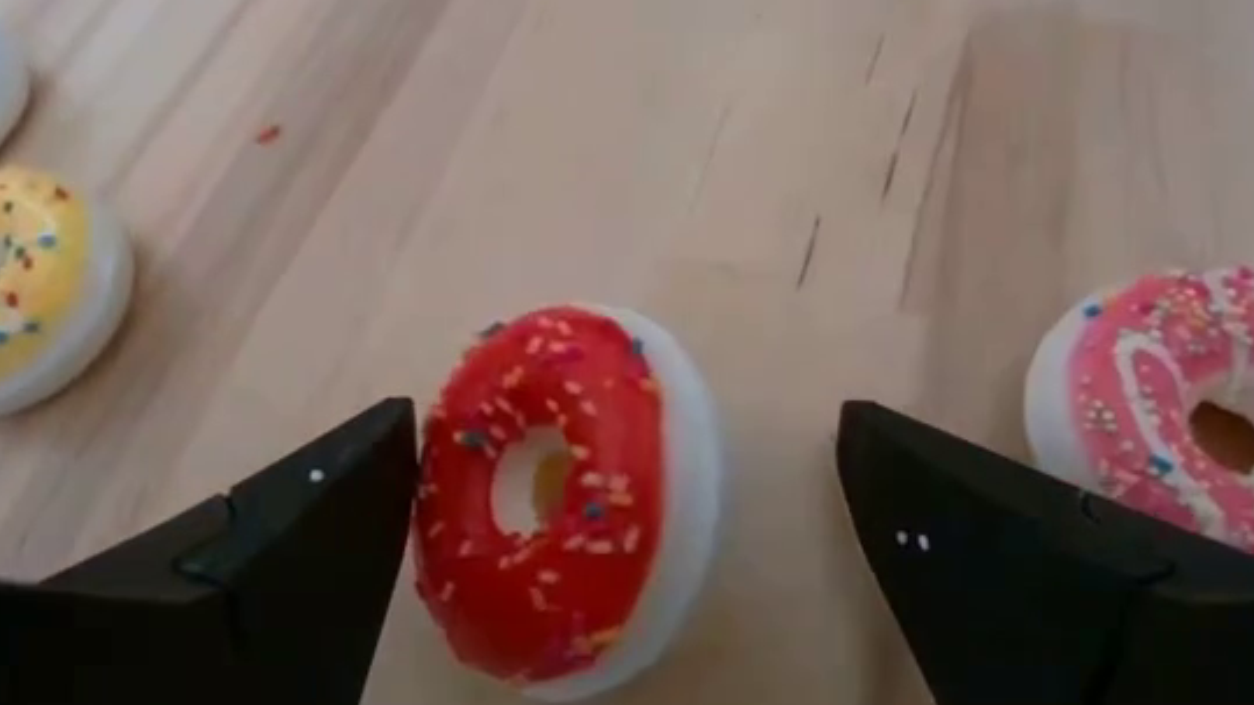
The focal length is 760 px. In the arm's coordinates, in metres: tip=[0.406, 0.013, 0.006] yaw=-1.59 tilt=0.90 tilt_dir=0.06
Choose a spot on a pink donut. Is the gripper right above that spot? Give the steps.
Pink donut: pixel (1180, 340)
Going straight down, the gripper lands at: (634, 441)
Error right in the image ≈ 0.072 m
Error up in the image ≈ 0.006 m
Image right, in the arm's axes = (cos(yaw), sin(yaw)) = (cos(-1.59), sin(-1.59)) = (-0.019, -1.000)
Image up, in the arm's axes = (-sin(yaw), cos(yaw)) = (1.000, -0.019)
Move = error right * image right + error up * image up = 0.072 * (-0.019, -1.000) + 0.006 * (1.000, -0.019) = (0.005, -0.072) m
Target = tip + move = (0.406, 0.013) + (0.005, -0.072) = (0.411, -0.059) m
Length of the move = sqrt(0.005^2 + (-0.072)^2) = 0.072 m
Lined up (within 0.02 m)? 0.072 >= 0.02, so no
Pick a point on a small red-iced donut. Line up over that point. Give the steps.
Small red-iced donut: pixel (561, 580)
Going straight down, the gripper lands at: (634, 441)
Error right in the image ≈ -0.010 m
Error up in the image ≈ -0.022 m
Image right, in the arm's axes = (cos(yaw), sin(yaw)) = (cos(-1.59), sin(-1.59)) = (-0.019, -1.000)
Image up, in the arm's axes = (-sin(yaw), cos(yaw)) = (1.000, -0.019)
Move = error right * image right + error up * image up = -0.010 * (-0.019, -1.000) + (-0.022) * (1.000, -0.019) = (-0.022, 0.010) m
Target = tip + move = (0.406, 0.013) + (-0.022, 0.010) = (0.384, 0.023) m
Length of the move = sqrt((-0.022)^2 + 0.010^2) = 0.024 m
Lined up already (within 0.02 m)? 0.024 >= 0.02, so no
